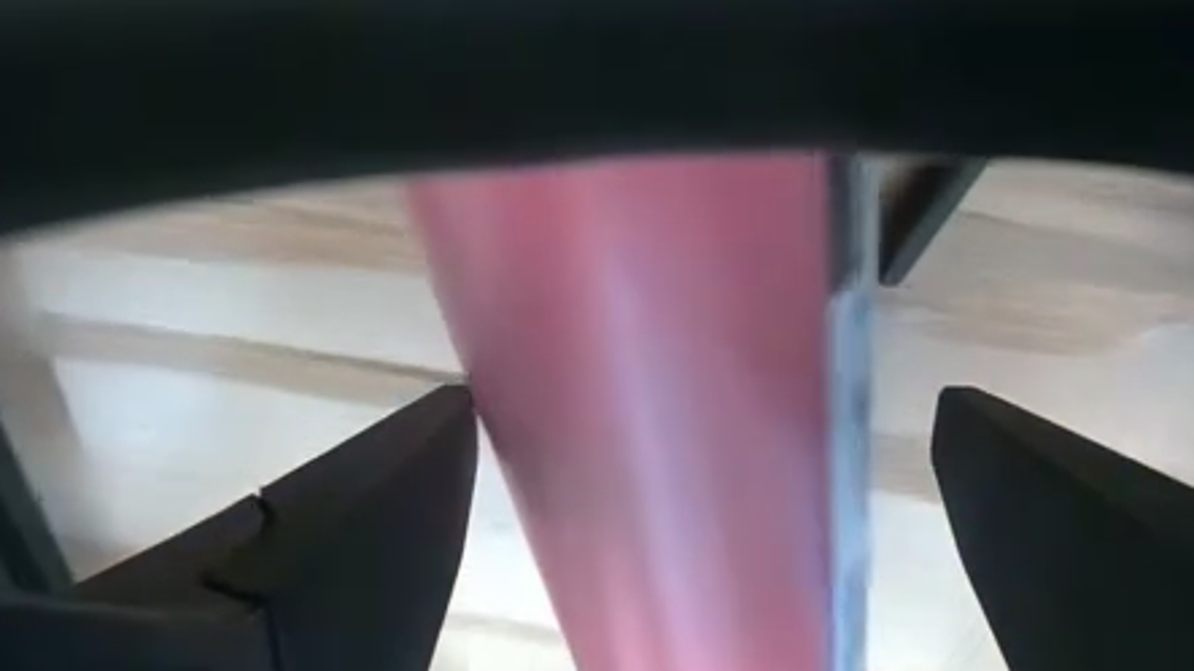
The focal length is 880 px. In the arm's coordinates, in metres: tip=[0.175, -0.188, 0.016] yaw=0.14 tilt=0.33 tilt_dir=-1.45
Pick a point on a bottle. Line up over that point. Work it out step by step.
Bottle: pixel (650, 281)
Spot straight below the gripper: (727, 413)
Gap right in the image ≈ -0.010 m
Gap up in the image ≈ 0.033 m
Image right, in the arm's axes = (cos(yaw), sin(yaw)) = (cos(0.14), sin(0.14)) = (0.990, 0.140)
Image up, in the arm's axes = (-sin(yaw), cos(yaw)) = (-0.140, 0.990)
Move = gap right · image right + gap up · image up = -0.010 · (0.990, 0.140) + 0.033 · (-0.140, 0.990) = (-0.015, 0.031) m
Goal = tip + move = (0.175, -0.188) + (-0.015, 0.031) = (0.160, -0.157) m
Distance to move = √((-0.015)² + 0.031²) = 0.034 m
Already lined up (within 0.02 m)? 0.034 ≥ 0.02, so no
